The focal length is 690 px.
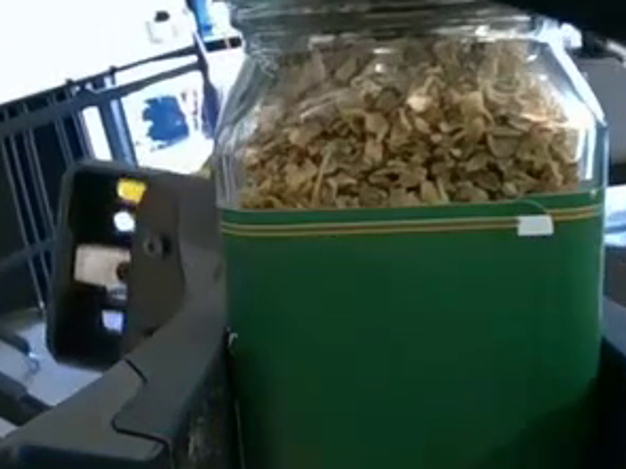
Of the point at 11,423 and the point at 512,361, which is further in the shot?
the point at 11,423

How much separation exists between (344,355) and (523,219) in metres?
0.02

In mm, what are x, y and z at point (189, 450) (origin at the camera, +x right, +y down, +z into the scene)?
(-11, 20, 66)

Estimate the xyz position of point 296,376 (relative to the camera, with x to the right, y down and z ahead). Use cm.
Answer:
(-0.2, 1.5, 7.7)

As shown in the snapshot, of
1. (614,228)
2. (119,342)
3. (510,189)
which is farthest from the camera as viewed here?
(614,228)

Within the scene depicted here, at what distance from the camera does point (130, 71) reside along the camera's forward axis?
312.7cm

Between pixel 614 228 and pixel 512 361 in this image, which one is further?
pixel 614 228

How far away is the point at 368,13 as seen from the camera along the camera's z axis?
71mm

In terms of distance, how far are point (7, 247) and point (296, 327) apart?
119.65 inches

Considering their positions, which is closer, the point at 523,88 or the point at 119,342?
the point at 523,88

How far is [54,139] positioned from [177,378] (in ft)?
10.38

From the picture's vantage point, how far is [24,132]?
284.6 centimetres

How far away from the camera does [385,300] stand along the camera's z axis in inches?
2.86

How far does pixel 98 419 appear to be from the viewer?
0.06 meters

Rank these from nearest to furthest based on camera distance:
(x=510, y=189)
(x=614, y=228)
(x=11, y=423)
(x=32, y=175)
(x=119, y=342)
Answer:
(x=510, y=189), (x=119, y=342), (x=11, y=423), (x=614, y=228), (x=32, y=175)

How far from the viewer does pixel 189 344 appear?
0.08 m

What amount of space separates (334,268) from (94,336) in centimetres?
14.9

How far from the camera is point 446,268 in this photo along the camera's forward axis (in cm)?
7.2

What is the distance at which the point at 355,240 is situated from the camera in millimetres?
72

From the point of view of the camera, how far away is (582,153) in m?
0.07

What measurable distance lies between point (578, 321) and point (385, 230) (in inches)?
0.94

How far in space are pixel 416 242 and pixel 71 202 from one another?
15.1 cm

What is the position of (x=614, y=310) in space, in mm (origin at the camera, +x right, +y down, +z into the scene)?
(39, 10, 88)
